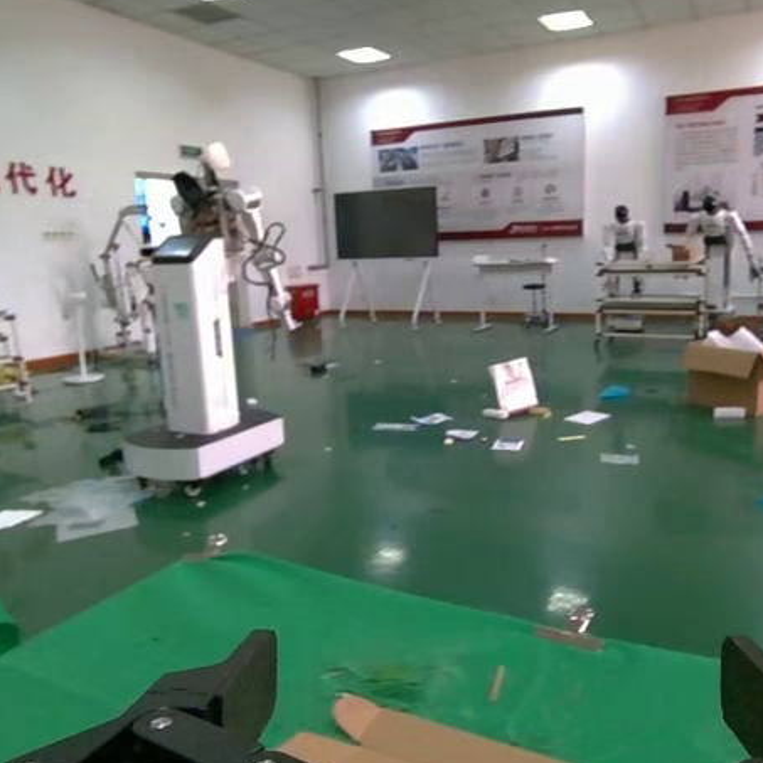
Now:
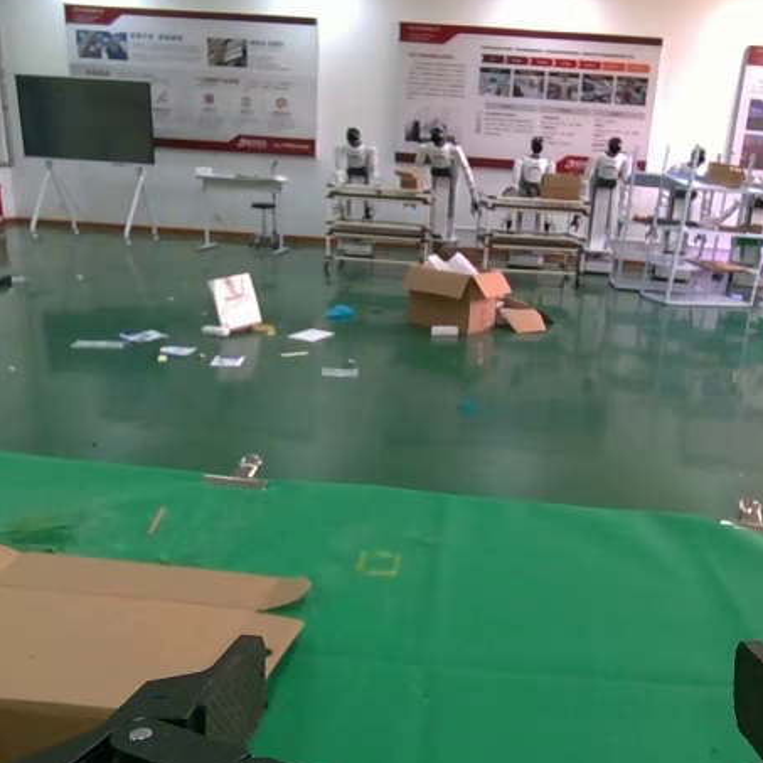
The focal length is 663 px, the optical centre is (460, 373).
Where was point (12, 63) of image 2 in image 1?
[332, 184]
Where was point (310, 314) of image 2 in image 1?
[582, 392]
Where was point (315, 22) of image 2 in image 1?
[582, 111]
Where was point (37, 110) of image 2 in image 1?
[348, 220]
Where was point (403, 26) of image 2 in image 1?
[670, 100]
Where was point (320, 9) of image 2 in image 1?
[587, 98]
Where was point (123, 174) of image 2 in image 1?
[413, 267]
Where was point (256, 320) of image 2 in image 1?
[533, 403]
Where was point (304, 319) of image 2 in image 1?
[575, 398]
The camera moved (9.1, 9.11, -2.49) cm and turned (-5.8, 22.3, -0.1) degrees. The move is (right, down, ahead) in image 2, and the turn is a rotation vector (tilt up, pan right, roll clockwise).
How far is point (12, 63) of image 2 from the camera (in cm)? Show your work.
Same point in image 1: (332, 184)
Lens distortion: small
Without the rotation = (332, 184) rotated by (5.8, -22.3, 0.1) degrees = (14, 66)
Shift in y = 66 − 63 = 3 px, too small to triangulate
Depth by eye ≈ 688.0 cm
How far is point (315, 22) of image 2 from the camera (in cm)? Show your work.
Same point in image 1: (582, 111)
Lens distortion: small
Without the rotation = (582, 111) rotated by (5.8, -22.3, 0.1) degrees = (321, 28)
Shift in x = 321 − 315 = 6 px, too small to triangulate
Depth by eye ≈ 682.7 cm
